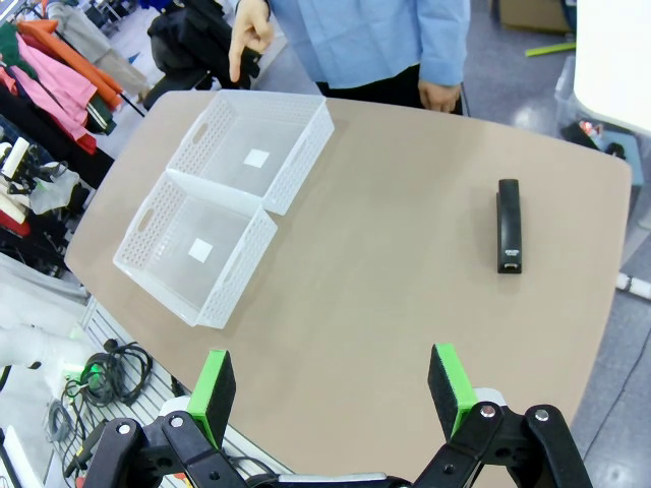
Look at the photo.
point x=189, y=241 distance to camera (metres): 0.680
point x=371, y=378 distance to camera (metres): 0.456
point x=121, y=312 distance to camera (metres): 0.692
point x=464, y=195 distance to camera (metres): 0.503
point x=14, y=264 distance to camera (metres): 1.638
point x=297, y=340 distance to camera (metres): 0.518
